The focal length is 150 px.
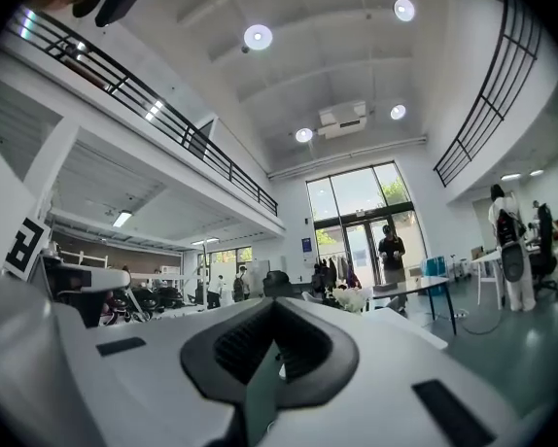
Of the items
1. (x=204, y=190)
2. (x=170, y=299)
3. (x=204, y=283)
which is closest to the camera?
(x=170, y=299)

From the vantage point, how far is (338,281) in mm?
3931

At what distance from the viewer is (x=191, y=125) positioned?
216.0cm

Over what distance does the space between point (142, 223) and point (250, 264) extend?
3556 millimetres

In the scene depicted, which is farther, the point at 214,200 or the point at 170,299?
the point at 214,200

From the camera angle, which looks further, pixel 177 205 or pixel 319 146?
pixel 319 146

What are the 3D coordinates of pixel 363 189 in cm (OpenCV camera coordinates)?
(288.2, -119.3, 463.0)

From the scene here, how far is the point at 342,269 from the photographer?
12.475 ft

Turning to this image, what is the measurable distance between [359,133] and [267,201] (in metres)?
4.159

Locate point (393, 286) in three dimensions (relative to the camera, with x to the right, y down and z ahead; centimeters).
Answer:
(143.5, 77.0, 149.2)

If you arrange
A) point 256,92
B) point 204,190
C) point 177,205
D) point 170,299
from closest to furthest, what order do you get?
1. point 170,299
2. point 204,190
3. point 177,205
4. point 256,92

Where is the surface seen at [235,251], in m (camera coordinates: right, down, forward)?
(-1.766, 1.131, 5.789)

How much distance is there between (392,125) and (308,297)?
20.540 feet

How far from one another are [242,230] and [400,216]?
5.162 metres

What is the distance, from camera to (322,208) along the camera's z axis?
195.40 inches

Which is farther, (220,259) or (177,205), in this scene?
(220,259)

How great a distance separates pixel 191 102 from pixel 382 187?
20.301 feet

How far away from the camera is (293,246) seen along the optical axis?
15.636ft

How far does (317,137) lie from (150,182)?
5.036 meters

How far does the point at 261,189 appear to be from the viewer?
173.48 inches

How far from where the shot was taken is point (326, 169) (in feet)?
16.511

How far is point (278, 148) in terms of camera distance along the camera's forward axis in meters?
5.302

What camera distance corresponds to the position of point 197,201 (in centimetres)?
265.7
